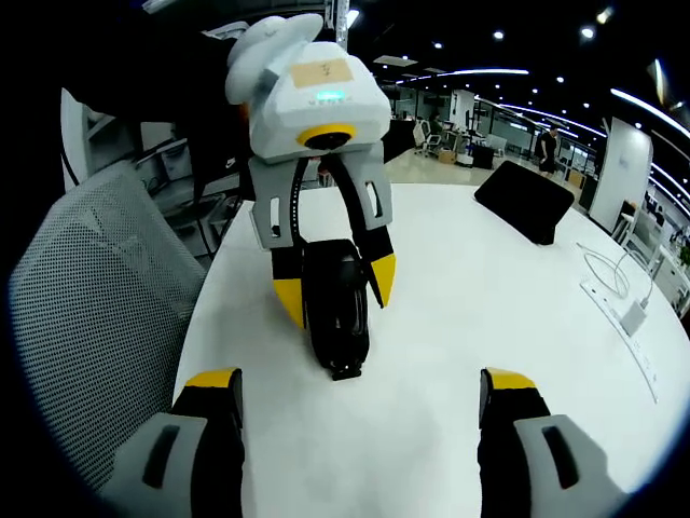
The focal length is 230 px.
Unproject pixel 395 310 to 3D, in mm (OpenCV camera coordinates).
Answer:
(42, 47, 232)

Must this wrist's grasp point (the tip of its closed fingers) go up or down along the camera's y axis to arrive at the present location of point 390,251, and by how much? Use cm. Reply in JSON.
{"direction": "up", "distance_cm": 7.2}

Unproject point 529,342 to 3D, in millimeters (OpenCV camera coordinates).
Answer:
(192, 85, 187)

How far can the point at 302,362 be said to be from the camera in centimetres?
18.3

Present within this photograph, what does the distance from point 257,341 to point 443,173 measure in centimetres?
394.9

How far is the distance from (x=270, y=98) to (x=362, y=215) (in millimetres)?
99

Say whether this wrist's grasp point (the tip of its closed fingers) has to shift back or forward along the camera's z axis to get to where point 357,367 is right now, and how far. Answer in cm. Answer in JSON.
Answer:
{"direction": "forward", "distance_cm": 4.1}

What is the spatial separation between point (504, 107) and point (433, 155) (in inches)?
113.51

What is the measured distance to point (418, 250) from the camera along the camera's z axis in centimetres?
31.8

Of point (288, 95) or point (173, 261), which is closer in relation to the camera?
point (288, 95)

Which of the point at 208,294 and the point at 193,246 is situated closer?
the point at 208,294

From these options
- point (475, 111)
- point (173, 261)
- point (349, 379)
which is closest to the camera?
point (349, 379)

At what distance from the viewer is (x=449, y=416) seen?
5.55 inches

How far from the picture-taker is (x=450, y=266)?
0.293m

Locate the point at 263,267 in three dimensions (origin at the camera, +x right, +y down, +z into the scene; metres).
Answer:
(-0.119, 0.003, 0.286)

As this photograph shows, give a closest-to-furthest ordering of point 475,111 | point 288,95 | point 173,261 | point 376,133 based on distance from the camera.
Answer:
1. point 288,95
2. point 376,133
3. point 173,261
4. point 475,111

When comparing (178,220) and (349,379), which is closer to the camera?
(349,379)

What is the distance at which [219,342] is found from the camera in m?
0.191

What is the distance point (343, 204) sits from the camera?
1.456 feet

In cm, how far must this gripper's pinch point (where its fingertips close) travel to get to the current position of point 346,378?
5.3

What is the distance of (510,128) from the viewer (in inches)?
164.17

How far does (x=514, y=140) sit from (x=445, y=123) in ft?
6.691

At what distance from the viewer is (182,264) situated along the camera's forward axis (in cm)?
24.3

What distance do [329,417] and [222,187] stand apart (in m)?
1.052

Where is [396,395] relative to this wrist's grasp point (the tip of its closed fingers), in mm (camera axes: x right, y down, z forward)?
(29, 42, 34)

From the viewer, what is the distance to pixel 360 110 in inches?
3.19

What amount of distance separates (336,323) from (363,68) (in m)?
0.154
